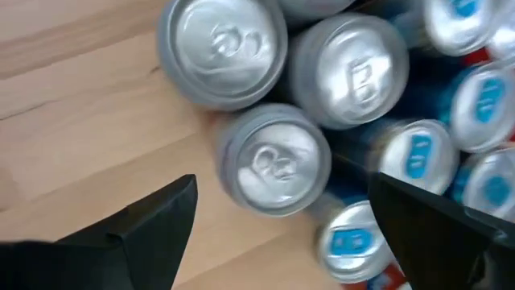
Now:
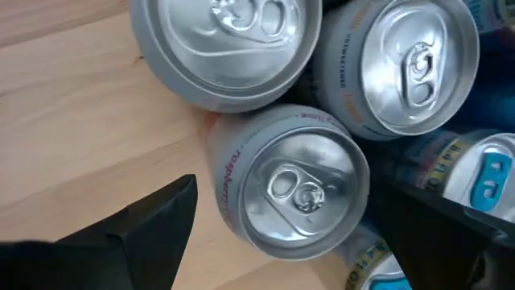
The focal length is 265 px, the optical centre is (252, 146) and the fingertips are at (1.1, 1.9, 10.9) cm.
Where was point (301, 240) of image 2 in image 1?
[282, 202]
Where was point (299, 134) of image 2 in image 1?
[274, 124]
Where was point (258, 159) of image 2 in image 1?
[245, 143]
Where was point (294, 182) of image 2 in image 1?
[272, 158]
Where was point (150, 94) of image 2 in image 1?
[162, 100]
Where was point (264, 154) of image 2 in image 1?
[249, 139]
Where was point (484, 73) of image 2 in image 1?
[415, 75]
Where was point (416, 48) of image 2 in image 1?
[359, 60]
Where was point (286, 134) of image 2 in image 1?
[264, 125]
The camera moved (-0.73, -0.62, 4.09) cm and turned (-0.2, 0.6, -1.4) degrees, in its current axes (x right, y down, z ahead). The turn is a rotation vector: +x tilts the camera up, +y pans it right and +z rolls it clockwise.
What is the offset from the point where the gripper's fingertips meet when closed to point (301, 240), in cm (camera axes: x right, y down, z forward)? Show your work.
Same point in image 1: (282, 202)
Lens distortion: small
Without the rotation = (282, 202) rotated by (0.2, -0.6, 1.4) degrees = (278, 202)
Disparity in y = 202 - 240 = -38 px
Pixels from centre = 202 - 146 = 56 px
Depth = (focal length * move down - pixels from centre * move ahead) / disparity = (265 * (-0.62) - 56 * 4.09) / (-38) = (-164.3 - 229.04) / (-38) = -393.34 / (-38) = 10.4 cm
Right of the camera = (x - centre x) * depth / focal length = (301 - 252) * 10.4 / 265 = 1.9 cm
Down from the camera = (y - centre y) * depth / focal length = (240 - 146) * 10.4 / 265 = 3.7 cm
From the fingertips = (right, down, depth) - fingertips = (1.9, 3.7, 10.4) - (1.1, 1.9, 10.9) = (0.8, 1.8, -0.5) cm
Between the fingers? maybe
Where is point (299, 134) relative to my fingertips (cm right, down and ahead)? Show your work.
Same point in image 1: (274, 124)
Lens distortion: small
Without the rotation = (274, 124) rotated by (0.2, -0.6, 1.4) degrees = (272, 124)
Disparity in x = 272 - 299 = -27 px
Pixels from centre = 272 - 252 = 20 px
Depth = (focal length * move right - pixels from centre * move ahead) / disparity = (265 * (-0.73) - 20 * 4.09) / (-27) = (-193.45 - 81.8) / (-27) = -275.25 / (-27) = 10.2 cm
Right of the camera = (x - centre x) * depth / focal length = (299 - 252) * 10.2 / 265 = 1.8 cm
Down from the camera = (y - centre y) * depth / focal length = (134 - 146) * 10.2 / 265 = -0.5 cm
From the fingertips = (right, down, depth) - fingertips = (1.8, -0.5, 10.2) - (1.1, 1.9, 10.9) = (0.7, -2.4, -0.7) cm
Between the fingers? no
